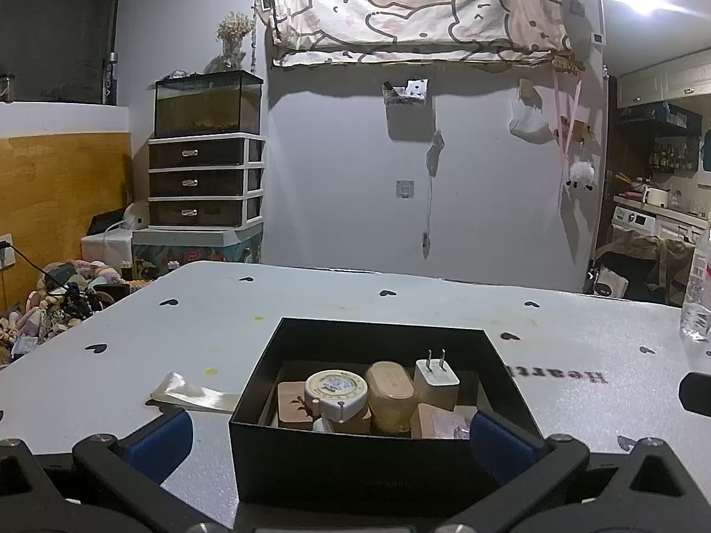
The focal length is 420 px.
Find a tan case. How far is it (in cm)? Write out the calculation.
Position in the image: (391, 387)
Edges: (369, 401), (415, 395)
Size in the image = sqrt((415 - 369)**2 + (401 - 395)**2) = 46 px
Actual size ~ 3.6 cm
Distance from the camera = focal length * actual size / size in the image = 420 * 3.6 / 46 = 32.9 cm
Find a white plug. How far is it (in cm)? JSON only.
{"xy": [437, 375], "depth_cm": 32.5}
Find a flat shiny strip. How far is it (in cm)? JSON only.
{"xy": [194, 395], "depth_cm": 36.1}
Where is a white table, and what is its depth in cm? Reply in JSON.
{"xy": [332, 307], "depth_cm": 60.5}
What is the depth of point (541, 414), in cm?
35.6
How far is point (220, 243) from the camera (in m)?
1.10
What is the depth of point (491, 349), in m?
0.34
